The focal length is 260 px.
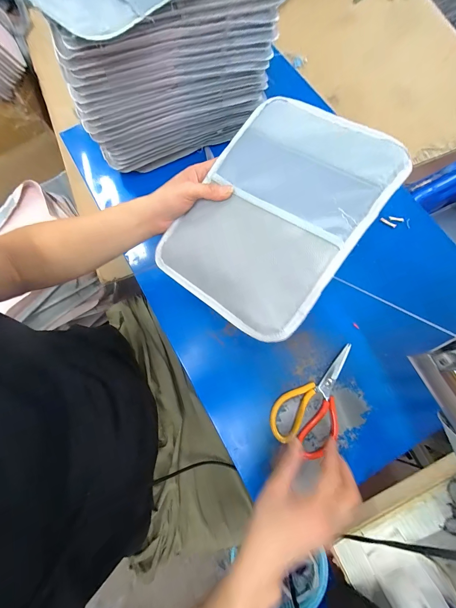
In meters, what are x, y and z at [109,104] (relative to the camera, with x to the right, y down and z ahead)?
(-0.186, -0.313, 0.412)

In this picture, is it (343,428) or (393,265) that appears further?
(393,265)

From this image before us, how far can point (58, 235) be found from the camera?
36.5 centimetres

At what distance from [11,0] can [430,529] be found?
143.2 centimetres

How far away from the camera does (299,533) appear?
29.1 centimetres

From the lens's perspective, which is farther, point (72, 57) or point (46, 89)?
point (46, 89)

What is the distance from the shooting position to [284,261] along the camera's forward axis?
34.5 centimetres

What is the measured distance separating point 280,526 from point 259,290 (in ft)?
0.906

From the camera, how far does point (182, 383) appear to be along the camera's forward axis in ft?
1.750

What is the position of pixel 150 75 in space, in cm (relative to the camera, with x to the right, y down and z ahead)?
(-11.8, -34.5, 39.6)

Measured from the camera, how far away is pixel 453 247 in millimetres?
489

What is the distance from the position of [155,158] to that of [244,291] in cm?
37.4

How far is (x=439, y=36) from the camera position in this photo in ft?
1.932

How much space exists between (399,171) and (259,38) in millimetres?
297

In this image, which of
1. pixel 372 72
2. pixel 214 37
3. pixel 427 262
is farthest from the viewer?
pixel 372 72

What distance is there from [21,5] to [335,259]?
1.082 meters

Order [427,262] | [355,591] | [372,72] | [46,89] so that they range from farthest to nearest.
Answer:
[46,89] → [372,72] → [427,262] → [355,591]

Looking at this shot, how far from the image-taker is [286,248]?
13.62 inches

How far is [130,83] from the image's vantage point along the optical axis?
1.299 feet

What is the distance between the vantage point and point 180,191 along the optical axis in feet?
1.177

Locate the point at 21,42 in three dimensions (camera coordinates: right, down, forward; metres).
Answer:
(-0.514, -0.652, 0.654)

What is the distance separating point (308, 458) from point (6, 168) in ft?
3.724

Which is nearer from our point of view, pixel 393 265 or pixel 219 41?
pixel 219 41
